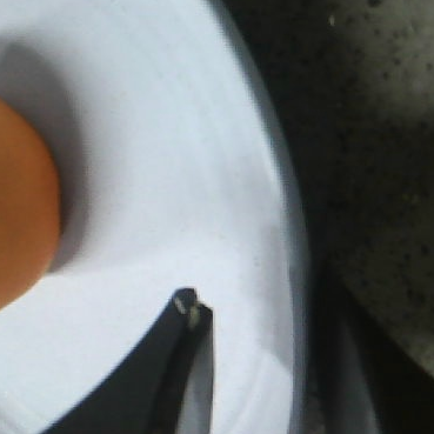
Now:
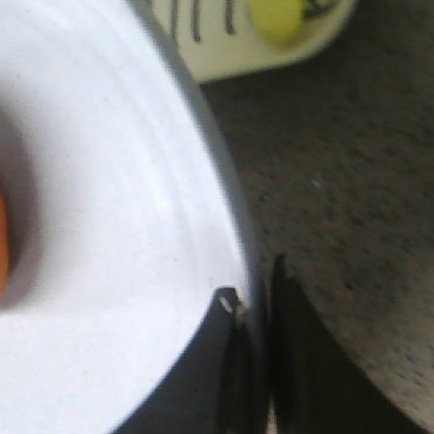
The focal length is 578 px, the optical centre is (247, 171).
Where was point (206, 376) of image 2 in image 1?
on the gripper
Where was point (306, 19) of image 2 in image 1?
out of view
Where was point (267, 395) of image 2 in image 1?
on the gripper
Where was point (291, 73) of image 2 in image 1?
out of view
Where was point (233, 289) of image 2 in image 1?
on the gripper
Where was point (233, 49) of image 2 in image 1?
out of view
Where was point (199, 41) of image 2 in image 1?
out of view
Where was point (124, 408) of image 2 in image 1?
out of view
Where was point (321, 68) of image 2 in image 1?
out of view
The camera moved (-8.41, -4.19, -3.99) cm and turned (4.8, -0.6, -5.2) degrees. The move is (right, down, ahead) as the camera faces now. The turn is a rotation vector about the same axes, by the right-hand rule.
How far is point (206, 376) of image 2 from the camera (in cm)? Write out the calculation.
Same point in image 1: it moves with the camera, so can't triangulate
Estimated depth: about 8.0 cm
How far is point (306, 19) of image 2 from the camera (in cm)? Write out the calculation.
Same point in image 1: out of view, so can't triangulate
Estimated depth: about 20.9 cm
